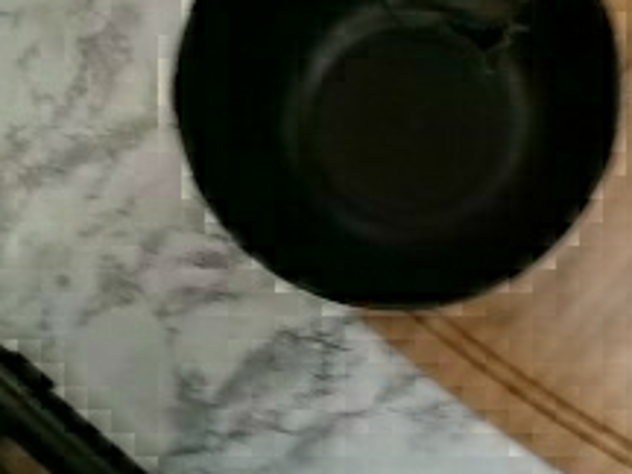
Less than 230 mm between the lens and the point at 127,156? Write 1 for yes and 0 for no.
0
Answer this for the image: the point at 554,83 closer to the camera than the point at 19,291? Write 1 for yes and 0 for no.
1
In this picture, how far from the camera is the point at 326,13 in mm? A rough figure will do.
394 mm
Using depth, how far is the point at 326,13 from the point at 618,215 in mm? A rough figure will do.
155 mm
